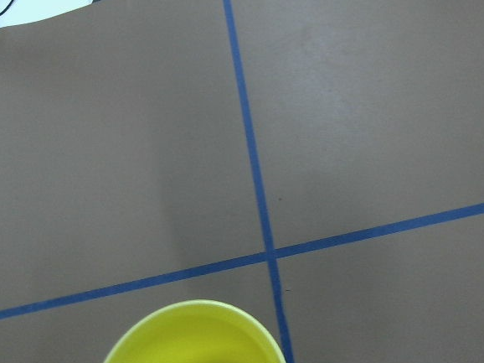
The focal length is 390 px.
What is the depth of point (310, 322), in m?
0.385
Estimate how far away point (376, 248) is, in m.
0.391
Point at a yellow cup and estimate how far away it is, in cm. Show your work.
Pixel: (196, 340)
Endpoints: (119, 341), (274, 341)
Span in pixels = 274 - 119 = 155 px
Physical span ≈ 7.7 cm
Depth = focal length · physical span / span in pixels = 390 · 7.7 / 155 = 19.4 cm
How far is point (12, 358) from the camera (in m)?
0.436
